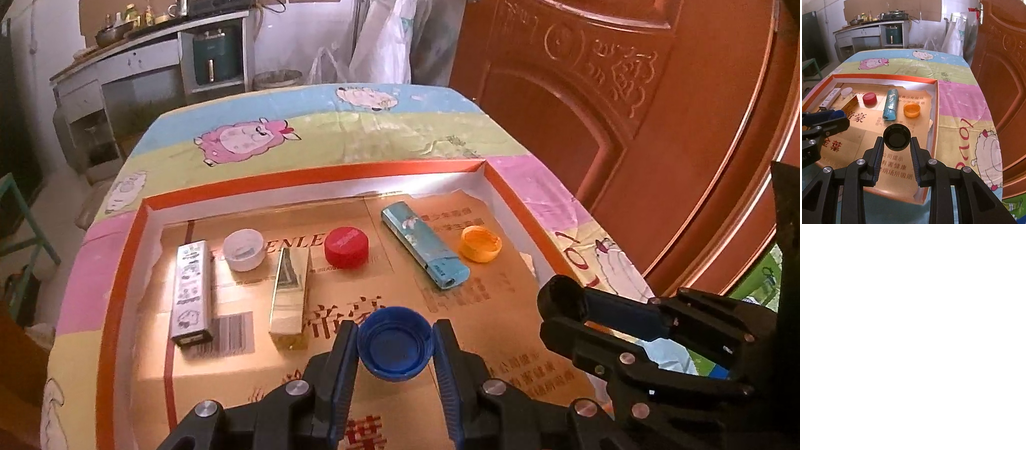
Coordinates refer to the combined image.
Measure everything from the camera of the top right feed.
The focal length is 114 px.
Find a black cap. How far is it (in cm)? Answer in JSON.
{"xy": [896, 137], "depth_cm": 12.3}
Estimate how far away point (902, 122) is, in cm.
19.5
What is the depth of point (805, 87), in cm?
144.3
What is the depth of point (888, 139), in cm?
12.3
